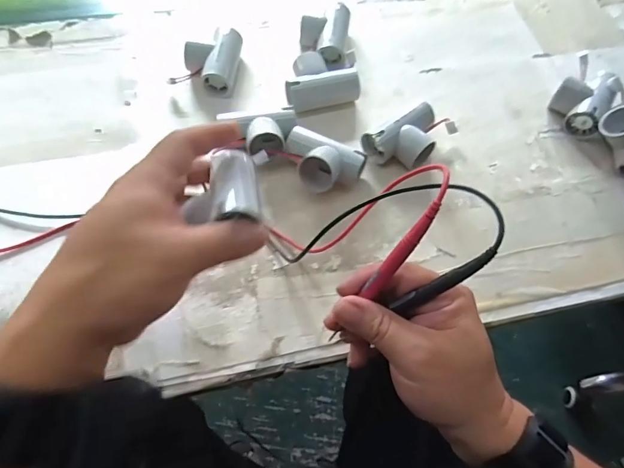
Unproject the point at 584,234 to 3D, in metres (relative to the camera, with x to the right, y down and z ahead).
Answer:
(0.254, 0.001, 0.397)

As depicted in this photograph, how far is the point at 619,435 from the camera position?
100.7cm

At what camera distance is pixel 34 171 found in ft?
1.330

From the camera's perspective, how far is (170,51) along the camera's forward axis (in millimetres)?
490

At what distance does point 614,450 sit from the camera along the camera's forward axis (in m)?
1.001

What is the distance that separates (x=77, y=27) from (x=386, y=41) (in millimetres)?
366

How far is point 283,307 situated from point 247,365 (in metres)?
0.055

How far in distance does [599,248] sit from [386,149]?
0.216 metres

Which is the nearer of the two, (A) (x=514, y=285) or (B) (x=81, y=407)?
(B) (x=81, y=407)

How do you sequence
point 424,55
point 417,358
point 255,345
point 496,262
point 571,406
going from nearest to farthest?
point 417,358
point 255,345
point 496,262
point 424,55
point 571,406

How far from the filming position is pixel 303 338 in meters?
0.342

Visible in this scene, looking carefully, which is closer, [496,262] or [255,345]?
[255,345]

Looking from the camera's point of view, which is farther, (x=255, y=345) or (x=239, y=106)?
(x=239, y=106)

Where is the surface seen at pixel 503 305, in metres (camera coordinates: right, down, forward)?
(0.164, 0.061, 0.364)

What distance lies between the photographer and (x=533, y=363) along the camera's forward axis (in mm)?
1072

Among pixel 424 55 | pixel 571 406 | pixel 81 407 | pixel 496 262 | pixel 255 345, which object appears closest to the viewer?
pixel 81 407

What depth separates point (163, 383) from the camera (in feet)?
1.053

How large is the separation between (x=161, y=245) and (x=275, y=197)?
194 millimetres

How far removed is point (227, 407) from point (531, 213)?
0.840m

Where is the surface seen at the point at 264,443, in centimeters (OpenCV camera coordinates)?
(-10.9, 47.8, 97.1)

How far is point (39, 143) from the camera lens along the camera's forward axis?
1.385 feet

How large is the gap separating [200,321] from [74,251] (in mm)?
156

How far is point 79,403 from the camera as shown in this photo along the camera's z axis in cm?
20.2
